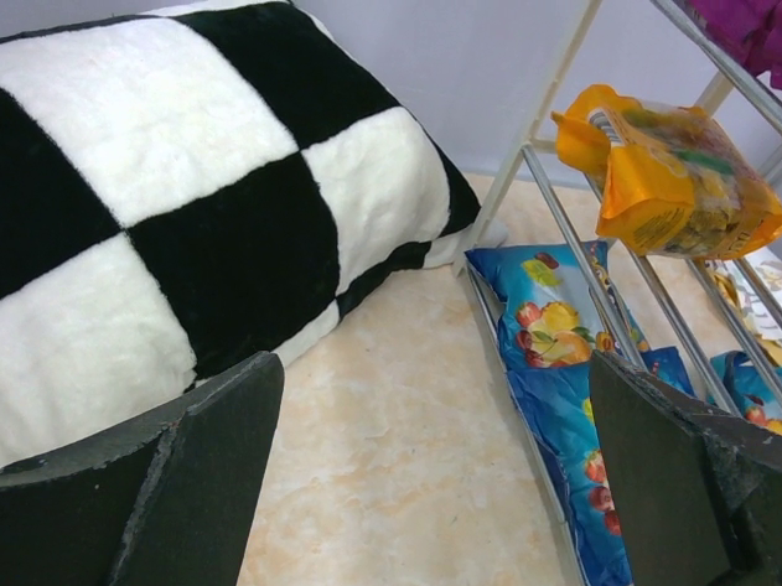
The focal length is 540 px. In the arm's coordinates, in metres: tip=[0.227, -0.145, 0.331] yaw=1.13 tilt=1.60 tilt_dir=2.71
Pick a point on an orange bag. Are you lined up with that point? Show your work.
Orange bag: at (669, 174)
Spot straight below the gripper: below the image
Offset right in the image ≈ 0.187 m
Offset up in the image ≈ 0.232 m
Image right, in the arm's axes = (cos(yaw), sin(yaw)) = (cos(1.13), sin(1.13)) = (0.427, 0.904)
Image up, in the arm's axes = (-sin(yaw), cos(yaw)) = (-0.904, 0.427)
Move = offset right · image right + offset up · image up = 0.187 · (0.427, 0.904) + 0.232 · (-0.904, 0.427) = (-0.130, 0.268) m
New position = tip + move = (0.227, -0.145) + (-0.130, 0.268) = (0.097, 0.123) m
Length of the move = √((-0.130)² + 0.268²) = 0.298 m
Lined up (within 0.02 m)? 0.298 ≥ 0.02, so no
